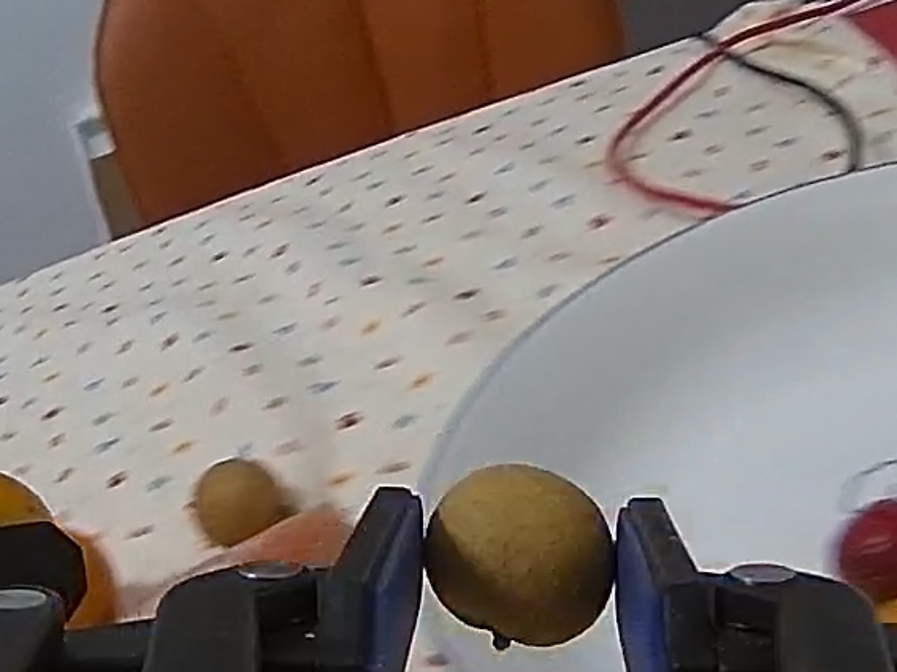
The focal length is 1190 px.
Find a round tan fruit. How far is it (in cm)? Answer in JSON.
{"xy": [514, 546], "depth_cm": 12.8}
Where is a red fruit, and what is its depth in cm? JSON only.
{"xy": [893, 552], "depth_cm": 20.8}
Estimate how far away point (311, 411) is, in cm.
37.8
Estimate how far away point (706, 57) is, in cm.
53.6
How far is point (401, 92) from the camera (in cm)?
109.4
